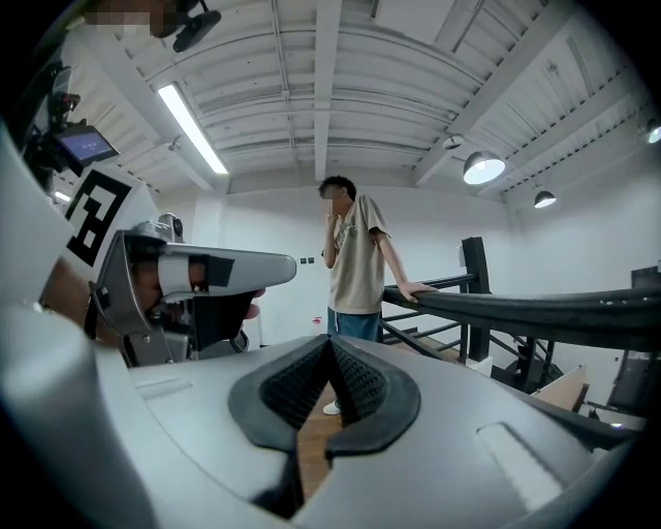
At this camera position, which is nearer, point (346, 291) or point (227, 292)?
point (227, 292)

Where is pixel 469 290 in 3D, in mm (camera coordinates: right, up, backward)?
(1284, -274, -1171)

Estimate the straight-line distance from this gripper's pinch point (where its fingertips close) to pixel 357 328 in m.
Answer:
0.782

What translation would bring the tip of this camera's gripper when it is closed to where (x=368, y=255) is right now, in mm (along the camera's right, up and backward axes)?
(202, 83, -710)

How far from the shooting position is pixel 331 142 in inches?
74.47

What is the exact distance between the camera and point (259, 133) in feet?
5.298

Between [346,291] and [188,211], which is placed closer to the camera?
[346,291]

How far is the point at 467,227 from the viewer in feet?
8.469

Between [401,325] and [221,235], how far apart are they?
10.706ft

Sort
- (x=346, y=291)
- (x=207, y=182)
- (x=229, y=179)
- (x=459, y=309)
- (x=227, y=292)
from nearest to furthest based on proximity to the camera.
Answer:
(x=227, y=292) < (x=459, y=309) < (x=346, y=291) < (x=207, y=182) < (x=229, y=179)

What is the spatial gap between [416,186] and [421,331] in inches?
101.63

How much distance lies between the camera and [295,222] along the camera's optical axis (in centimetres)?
238.7

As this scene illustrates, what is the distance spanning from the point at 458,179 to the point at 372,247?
11.936 feet

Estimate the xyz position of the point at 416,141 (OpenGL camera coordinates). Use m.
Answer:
(1.297, 1.830, -1.863)

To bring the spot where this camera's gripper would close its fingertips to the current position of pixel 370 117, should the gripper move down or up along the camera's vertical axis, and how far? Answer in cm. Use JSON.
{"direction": "up", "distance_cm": 184.6}

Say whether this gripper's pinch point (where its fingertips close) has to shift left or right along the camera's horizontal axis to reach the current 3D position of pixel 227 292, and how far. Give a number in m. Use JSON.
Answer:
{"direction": "left", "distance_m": 0.058}

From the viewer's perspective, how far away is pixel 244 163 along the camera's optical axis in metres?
2.110

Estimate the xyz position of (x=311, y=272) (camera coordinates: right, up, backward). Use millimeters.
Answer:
(-299, -162, -2336)

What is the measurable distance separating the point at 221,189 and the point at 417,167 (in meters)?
3.502

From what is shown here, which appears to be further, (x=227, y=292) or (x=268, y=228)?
(x=268, y=228)

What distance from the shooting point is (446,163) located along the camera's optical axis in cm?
229.6

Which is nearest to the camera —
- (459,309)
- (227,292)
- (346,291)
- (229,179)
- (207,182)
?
(227,292)

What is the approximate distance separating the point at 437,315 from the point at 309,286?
1.999 meters

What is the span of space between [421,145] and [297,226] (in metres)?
2.377

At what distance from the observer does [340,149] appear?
207.9 cm

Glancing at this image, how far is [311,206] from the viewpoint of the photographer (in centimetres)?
241.7

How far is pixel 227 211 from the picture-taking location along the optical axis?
7.603ft
